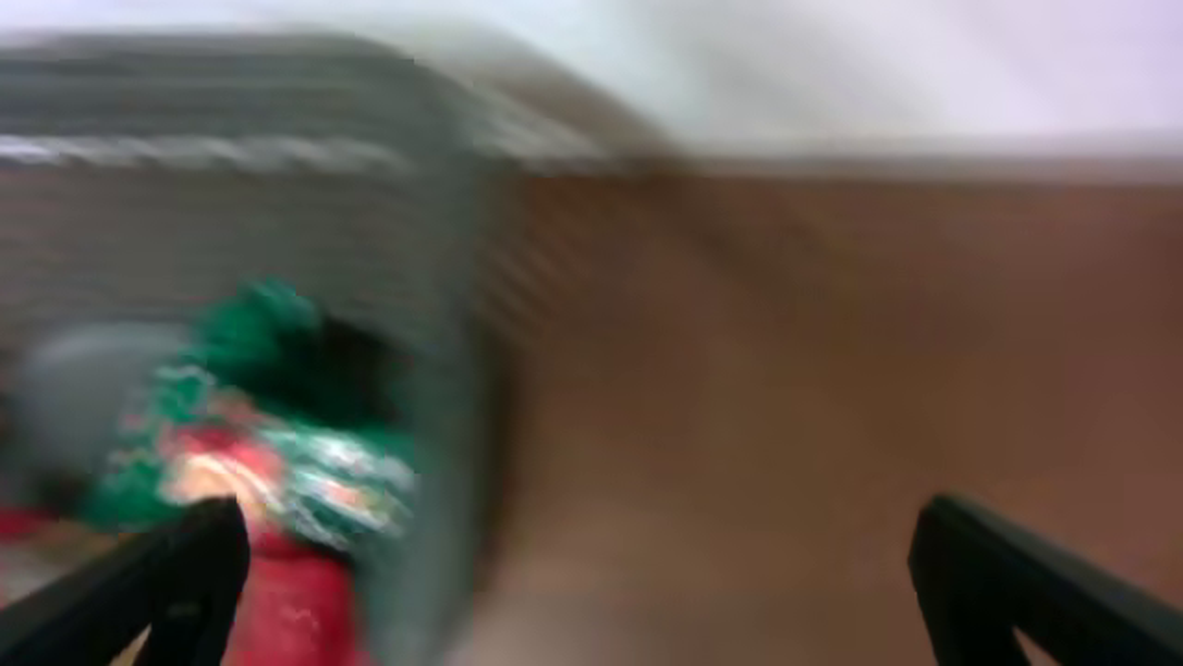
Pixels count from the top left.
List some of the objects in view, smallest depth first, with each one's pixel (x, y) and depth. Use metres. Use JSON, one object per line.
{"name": "green and red snack bag", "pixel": [276, 404], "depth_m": 0.360}
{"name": "gray plastic bin", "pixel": [143, 182], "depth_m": 0.514}

